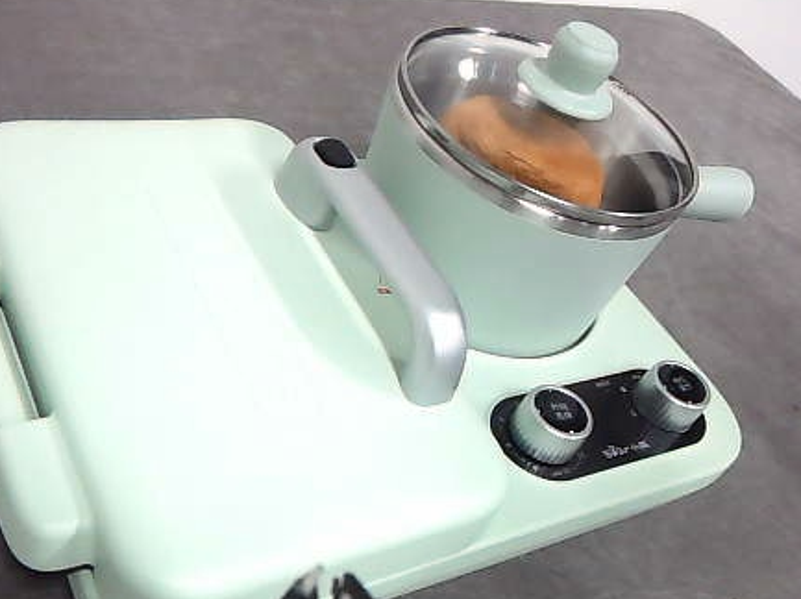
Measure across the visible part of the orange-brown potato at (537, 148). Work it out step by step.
Real size ≈ 8.6 cm
Endpoints: (451, 106), (604, 182)
Apparent size = sqrt((604 - 451)^2 + (182 - 106)^2) = 171 px
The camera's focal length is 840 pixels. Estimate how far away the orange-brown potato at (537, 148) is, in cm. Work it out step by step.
Depth = focal length * real size / apparent size = 840 * 8.6 / 171 = 42.2 cm
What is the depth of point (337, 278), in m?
0.381
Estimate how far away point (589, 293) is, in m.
0.407
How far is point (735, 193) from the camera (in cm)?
48.7
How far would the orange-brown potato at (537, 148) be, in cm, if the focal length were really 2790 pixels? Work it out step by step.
Depth = focal length * real size / apparent size = 2790 * 8.6 / 171 = 140.3 cm
